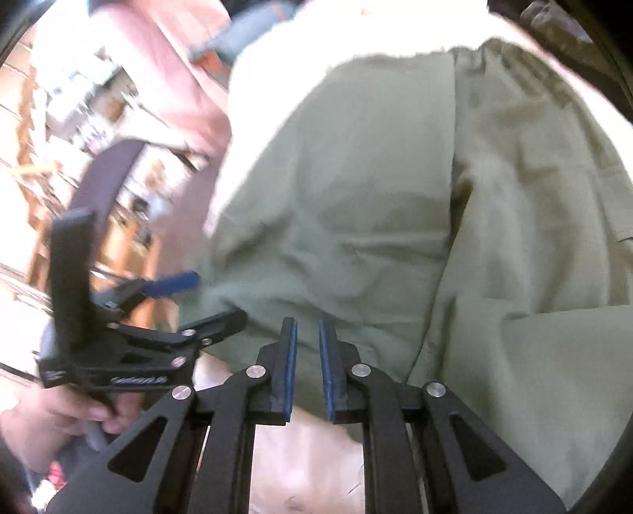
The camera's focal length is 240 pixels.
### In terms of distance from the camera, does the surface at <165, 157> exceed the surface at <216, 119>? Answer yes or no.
yes

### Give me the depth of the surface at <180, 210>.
about 59 centimeters

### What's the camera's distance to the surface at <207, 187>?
about 53 centimeters

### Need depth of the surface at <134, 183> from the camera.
about 172 centimeters

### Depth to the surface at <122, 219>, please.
about 131 centimeters

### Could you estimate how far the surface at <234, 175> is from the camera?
about 34 centimeters

